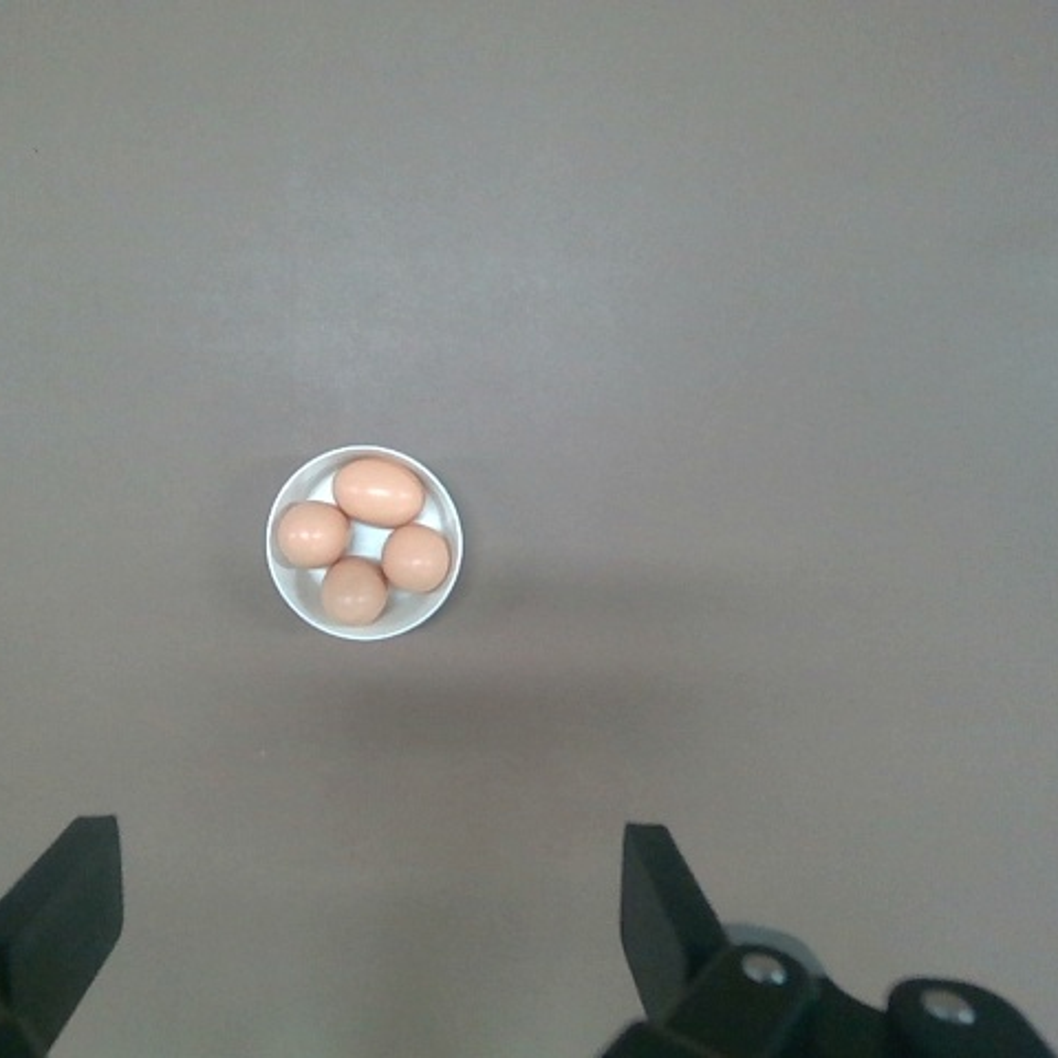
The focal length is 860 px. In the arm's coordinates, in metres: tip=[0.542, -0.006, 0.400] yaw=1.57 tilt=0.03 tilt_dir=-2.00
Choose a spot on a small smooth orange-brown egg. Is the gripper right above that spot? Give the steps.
Small smooth orange-brown egg: pixel (417, 552)
Where the gripper would land: (427, 570)
Gap right in the picture ≈ -0.006 m
Gap up in the picture ≈ 0.011 m
Picture right, in the arm's axes = (cos(yaw), sin(yaw)) = (cos(1.57), sin(1.57)) = (0.001, 1.000)
Picture up, in the arm's axes = (-sin(yaw), cos(yaw)) = (-1.000, 0.001)
Move = gap right × picture right + gap up × picture up = -0.006 × (0.001, 1.000) + 0.011 × (-1.000, 0.001) = (-0.011, -0.006) m
Goal = tip + move = (0.542, -0.006) + (-0.011, -0.006) = (0.531, -0.012) m
Length of the move = √((-0.011)² + (-0.006)²) = 0.013 m
Lined up (within 0.02 m)? 0.013 < 0.02, so yes
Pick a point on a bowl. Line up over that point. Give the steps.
Bowl: pixel (408, 611)
Where the gripper would land: (427, 570)
Gap right in the picture ≈ -0.013 m
Gap up in the picture ≈ -0.027 m
Picture right, in the arm's axes = (cos(yaw), sin(yaw)) = (cos(1.57), sin(1.57)) = (0.001, 1.000)
Picture up, in the arm's axes = (-sin(yaw), cos(yaw)) = (-1.000, 0.001)
Move = gap right × picture right + gap up × picture up = -0.013 × (0.001, 1.000) + (-0.027) × (-1.000, 0.001) = (0.027, -0.013) m
Goal = tip + move = (0.542, -0.006) + (0.027, -0.013) = (0.569, -0.019) m
Length of the move = √(0.027² + (-0.013)²) = 0.030 m
Lined up to begin with (within 0.02 m)? 0.030 ≥ 0.02, so no
